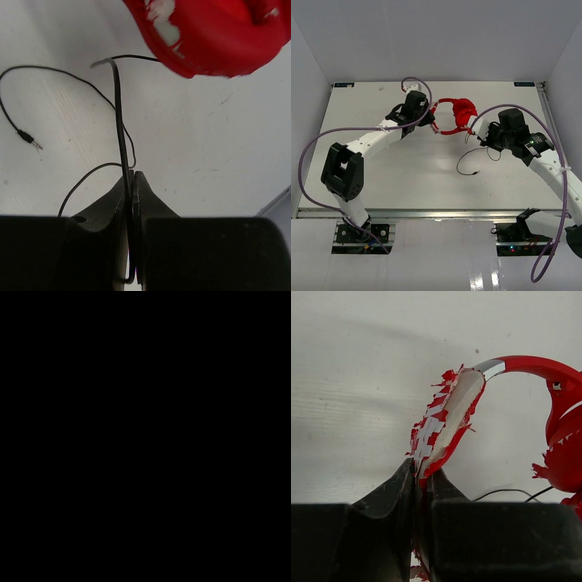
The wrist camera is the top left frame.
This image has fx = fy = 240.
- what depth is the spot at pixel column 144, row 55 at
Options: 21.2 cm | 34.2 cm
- 34.2 cm
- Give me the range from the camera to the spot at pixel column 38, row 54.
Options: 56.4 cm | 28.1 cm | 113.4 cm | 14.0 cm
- 28.1 cm
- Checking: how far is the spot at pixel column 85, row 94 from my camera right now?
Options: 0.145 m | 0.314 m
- 0.314 m
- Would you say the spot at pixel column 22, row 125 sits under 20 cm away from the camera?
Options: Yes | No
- No
